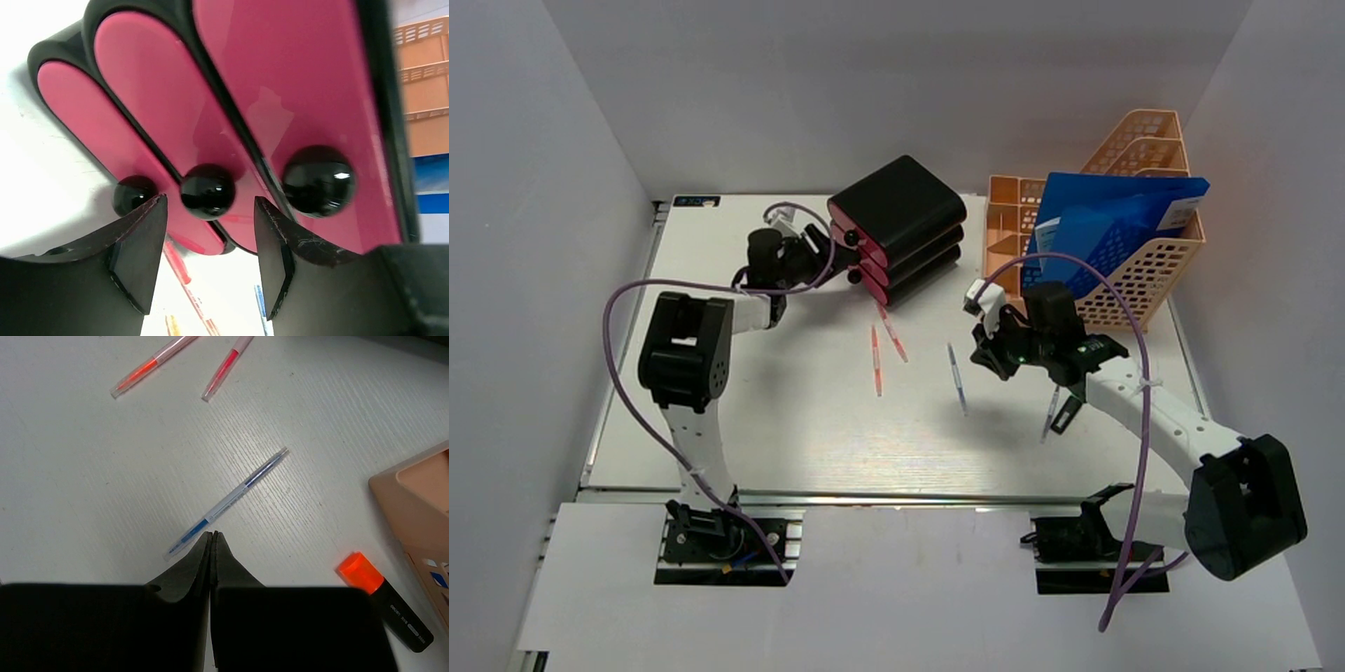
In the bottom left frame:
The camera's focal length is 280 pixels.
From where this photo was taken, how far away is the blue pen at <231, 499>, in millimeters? 254 millimeters
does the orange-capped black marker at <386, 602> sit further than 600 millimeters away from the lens no
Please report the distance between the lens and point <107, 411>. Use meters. 0.262 meters
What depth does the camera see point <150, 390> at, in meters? 0.263 meters
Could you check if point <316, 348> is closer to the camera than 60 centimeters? yes
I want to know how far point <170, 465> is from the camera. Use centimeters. 26.1 centimeters
